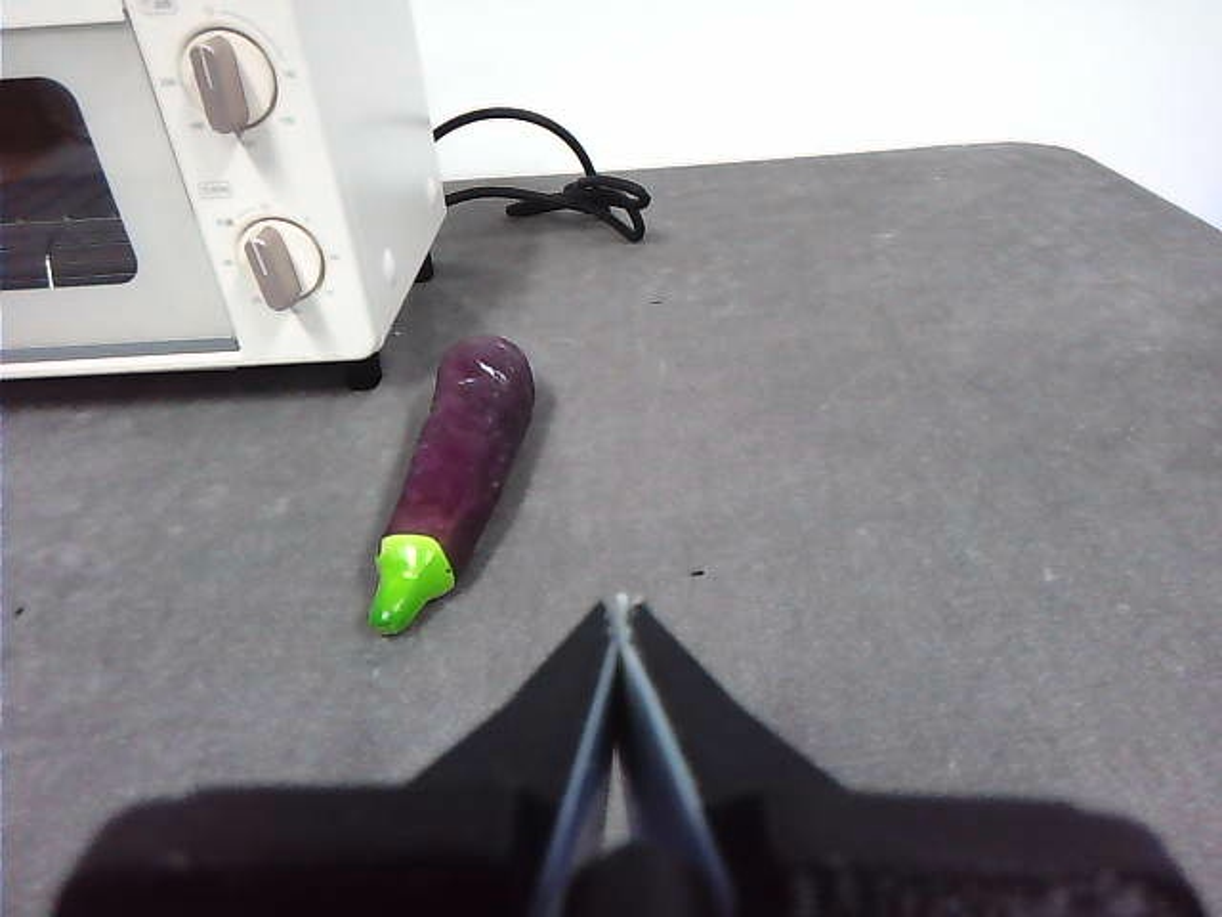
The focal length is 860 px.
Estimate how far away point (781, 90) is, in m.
0.73
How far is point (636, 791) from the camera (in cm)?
10.5
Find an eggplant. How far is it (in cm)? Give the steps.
Pixel: (472, 430)
Edges: (407, 474), (494, 503)
Apparent size = sqrt((494 - 407)**2 + (503 - 474)**2) = 92 px
Actual size ~ 3.4 cm
Distance from the camera = focal length * actual size / apparent size = 860 * 3.4 / 92 = 31.8 cm
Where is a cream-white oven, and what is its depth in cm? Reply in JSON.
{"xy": [222, 199], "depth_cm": 36.4}
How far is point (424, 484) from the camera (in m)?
0.32
